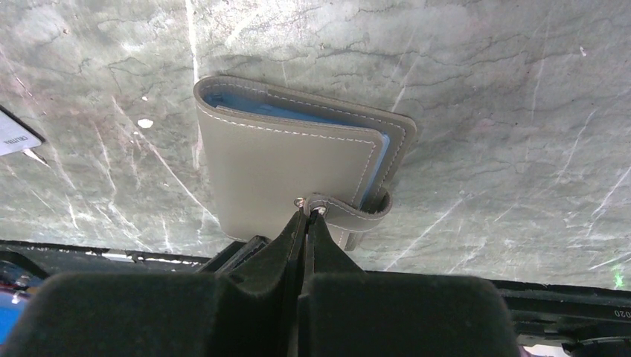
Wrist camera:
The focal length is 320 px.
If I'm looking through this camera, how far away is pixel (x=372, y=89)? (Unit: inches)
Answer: 4.6 in
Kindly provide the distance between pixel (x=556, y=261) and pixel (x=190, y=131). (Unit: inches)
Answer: 8.3 in
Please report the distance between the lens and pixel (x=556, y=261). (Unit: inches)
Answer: 7.2 in
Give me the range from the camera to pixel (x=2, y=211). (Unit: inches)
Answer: 9.6 in
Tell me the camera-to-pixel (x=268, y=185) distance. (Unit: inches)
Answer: 5.5 in
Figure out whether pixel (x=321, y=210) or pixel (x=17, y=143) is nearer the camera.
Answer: Pixel (x=321, y=210)
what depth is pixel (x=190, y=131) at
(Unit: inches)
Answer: 5.8 in
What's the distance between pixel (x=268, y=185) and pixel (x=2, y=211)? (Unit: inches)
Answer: 9.7 in
